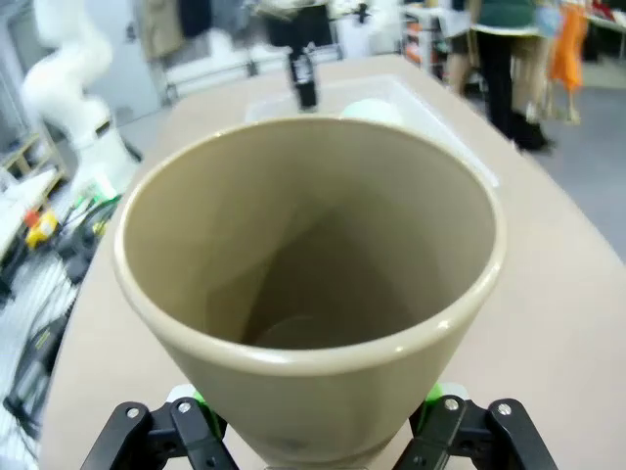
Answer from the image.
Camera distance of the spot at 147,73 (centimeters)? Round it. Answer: 322
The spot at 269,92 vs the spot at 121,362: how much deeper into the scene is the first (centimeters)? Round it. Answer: 43
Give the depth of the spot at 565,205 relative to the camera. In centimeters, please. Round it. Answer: 34
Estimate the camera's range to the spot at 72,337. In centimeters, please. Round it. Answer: 32
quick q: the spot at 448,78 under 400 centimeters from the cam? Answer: yes
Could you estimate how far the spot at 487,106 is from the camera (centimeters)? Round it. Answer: 171
